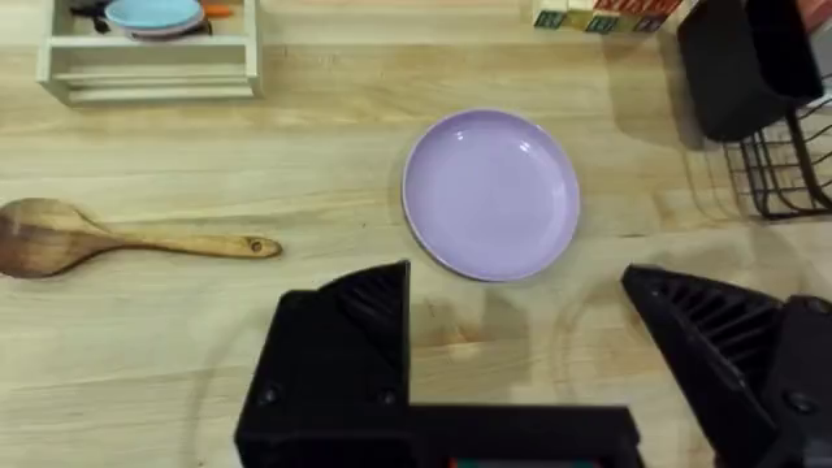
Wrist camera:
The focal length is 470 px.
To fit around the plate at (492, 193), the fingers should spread 177 mm.
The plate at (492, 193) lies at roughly 480 mm from the camera.
